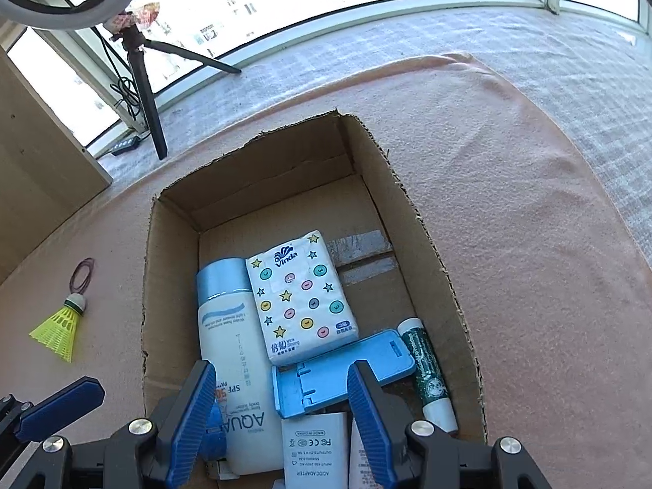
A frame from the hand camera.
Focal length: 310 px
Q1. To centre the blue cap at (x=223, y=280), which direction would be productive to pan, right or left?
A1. left

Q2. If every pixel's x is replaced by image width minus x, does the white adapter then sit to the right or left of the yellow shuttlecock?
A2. left

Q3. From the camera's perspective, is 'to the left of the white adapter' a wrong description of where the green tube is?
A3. yes

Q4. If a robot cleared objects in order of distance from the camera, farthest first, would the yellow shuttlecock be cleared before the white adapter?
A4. yes

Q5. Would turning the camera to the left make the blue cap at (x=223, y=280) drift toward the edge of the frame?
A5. no

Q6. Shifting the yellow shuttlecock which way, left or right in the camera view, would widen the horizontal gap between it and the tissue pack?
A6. left

